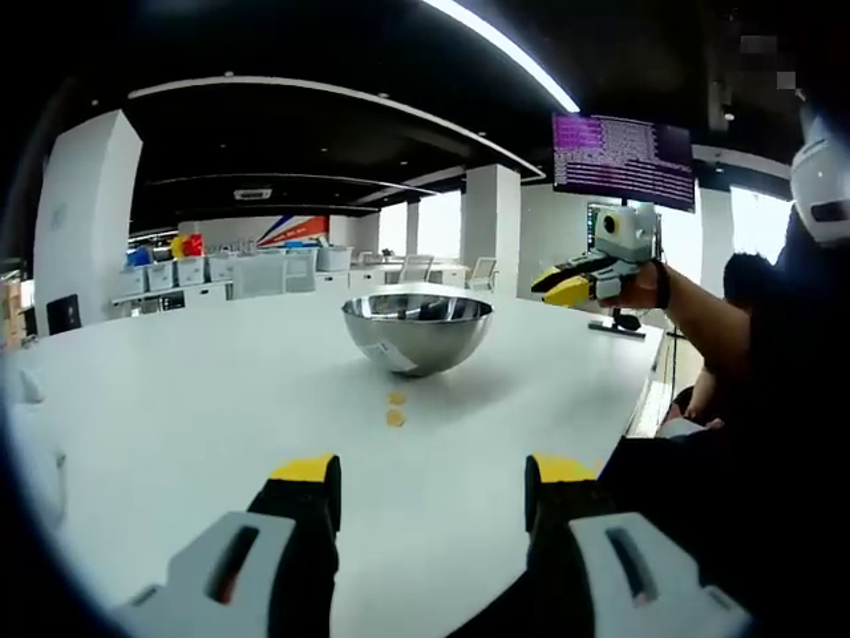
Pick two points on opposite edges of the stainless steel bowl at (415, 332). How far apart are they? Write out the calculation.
Physical size: about 15.9 cm
Opposite edges: (348, 330), (482, 337)
Size in the image = sqrt((482 - 348)^2 + (337 - 330)^2) = 134 px
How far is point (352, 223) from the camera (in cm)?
650.1
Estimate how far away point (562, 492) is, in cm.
6.9
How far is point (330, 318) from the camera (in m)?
0.677
